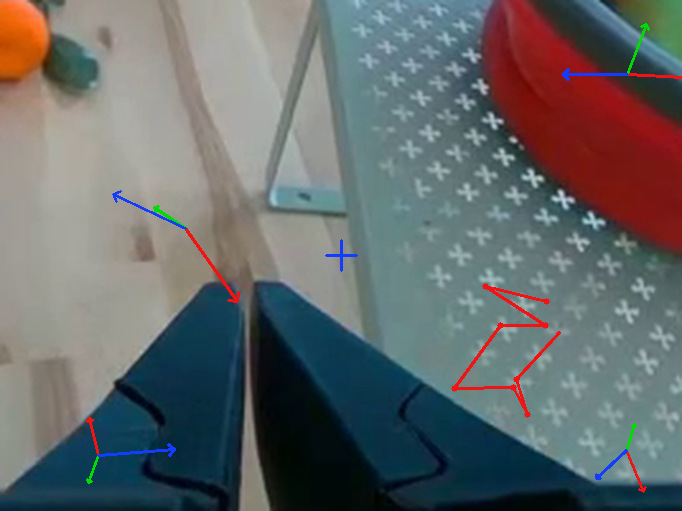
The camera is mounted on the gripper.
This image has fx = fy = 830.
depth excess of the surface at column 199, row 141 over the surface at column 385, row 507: 367 mm
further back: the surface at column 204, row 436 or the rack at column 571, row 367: the rack at column 571, row 367
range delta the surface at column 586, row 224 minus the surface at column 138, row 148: -143 mm
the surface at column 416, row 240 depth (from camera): 253 mm
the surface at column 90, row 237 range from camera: 377 mm
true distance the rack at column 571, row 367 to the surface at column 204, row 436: 189 mm
